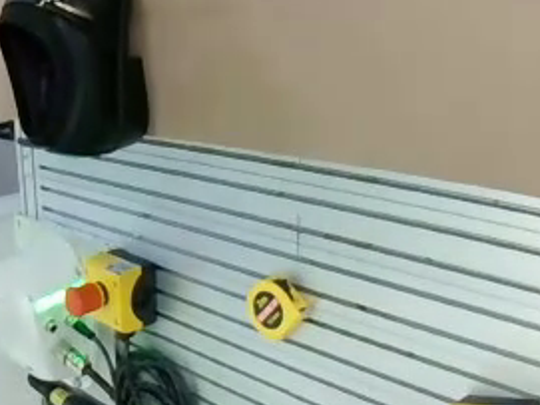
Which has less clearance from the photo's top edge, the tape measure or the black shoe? the black shoe
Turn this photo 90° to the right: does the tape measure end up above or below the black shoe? below
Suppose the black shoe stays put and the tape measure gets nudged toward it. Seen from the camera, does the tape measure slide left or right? left
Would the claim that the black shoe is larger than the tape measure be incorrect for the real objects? no
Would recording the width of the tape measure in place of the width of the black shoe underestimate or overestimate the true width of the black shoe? underestimate
